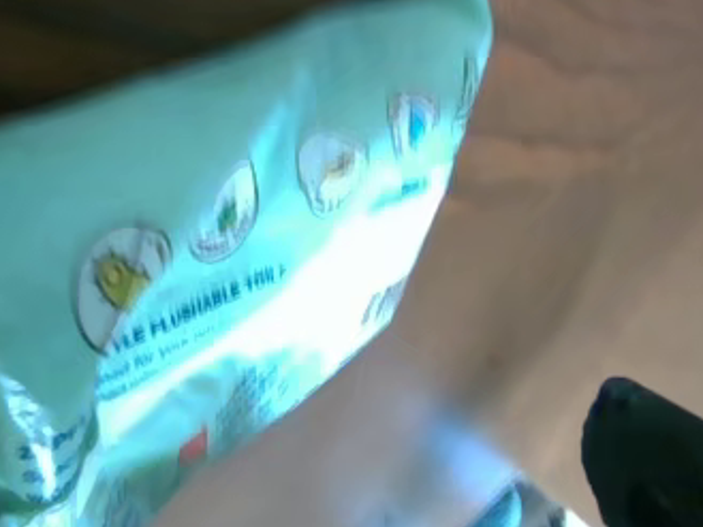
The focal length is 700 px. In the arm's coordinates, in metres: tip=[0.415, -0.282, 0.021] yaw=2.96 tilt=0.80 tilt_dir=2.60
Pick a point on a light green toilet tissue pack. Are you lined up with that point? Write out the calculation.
Light green toilet tissue pack: pixel (142, 252)
Spot straight below the gripper: (202, 372)
Offset right in the image ~ -0.005 m
Offset up in the image ~ 0.027 m
Image right, in the arm's axes = (cos(yaw), sin(yaw)) = (cos(2.96), sin(2.96)) = (-0.984, 0.181)
Image up, in the arm's axes = (-sin(yaw), cos(yaw)) = (-0.181, -0.984)
Move = offset right * image right + offset up * image up = -0.005 * (-0.984, 0.181) + 0.027 * (-0.181, -0.984) = (0.000, -0.027) m
Goal = tip + move = (0.415, -0.282) + (0.000, -0.027) = (0.415, -0.309) m
Distance to move = sqrt(0.000**2 + (-0.027)**2) = 0.027 m
Lined up (within 0.02 m)? 0.027 >= 0.02, so no
